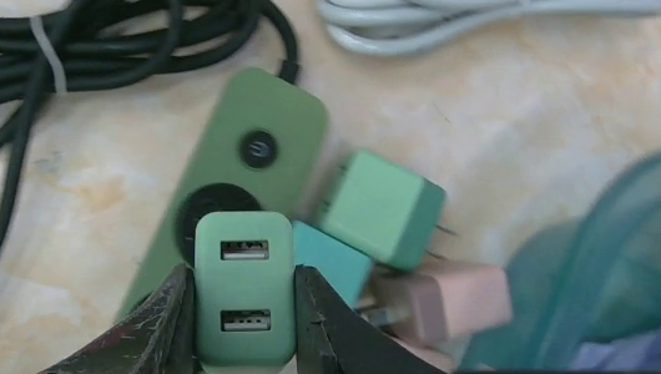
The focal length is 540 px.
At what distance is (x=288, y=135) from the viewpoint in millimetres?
220

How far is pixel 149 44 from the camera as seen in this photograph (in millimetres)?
207

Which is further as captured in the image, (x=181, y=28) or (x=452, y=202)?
(x=452, y=202)

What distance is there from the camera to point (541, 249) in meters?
0.29

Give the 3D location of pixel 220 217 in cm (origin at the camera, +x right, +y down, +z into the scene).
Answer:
(-2.8, 0.8, 13.1)

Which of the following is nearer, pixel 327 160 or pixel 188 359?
pixel 188 359

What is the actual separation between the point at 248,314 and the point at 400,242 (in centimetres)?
11.9

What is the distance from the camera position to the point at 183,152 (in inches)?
9.27

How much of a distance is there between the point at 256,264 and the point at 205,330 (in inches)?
0.77

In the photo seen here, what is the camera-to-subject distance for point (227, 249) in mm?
131

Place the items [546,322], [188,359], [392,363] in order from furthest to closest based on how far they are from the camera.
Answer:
[546,322] > [188,359] > [392,363]

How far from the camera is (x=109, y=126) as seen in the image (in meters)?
0.23

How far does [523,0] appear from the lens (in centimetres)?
24.9

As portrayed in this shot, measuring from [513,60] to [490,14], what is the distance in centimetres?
4.7

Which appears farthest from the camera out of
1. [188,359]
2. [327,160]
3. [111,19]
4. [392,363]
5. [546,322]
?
[327,160]

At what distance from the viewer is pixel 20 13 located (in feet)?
0.71

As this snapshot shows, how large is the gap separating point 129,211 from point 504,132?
188mm

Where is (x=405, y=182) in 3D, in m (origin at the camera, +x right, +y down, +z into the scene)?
(0.031, -0.002, 0.237)

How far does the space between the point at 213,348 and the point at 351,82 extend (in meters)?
0.17

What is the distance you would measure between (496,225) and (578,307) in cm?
8.9

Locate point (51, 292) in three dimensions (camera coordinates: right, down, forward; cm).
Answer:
(-11.8, 4.5, 21.5)

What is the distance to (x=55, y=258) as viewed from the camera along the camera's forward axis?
216 mm

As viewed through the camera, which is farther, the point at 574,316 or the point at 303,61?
the point at 303,61
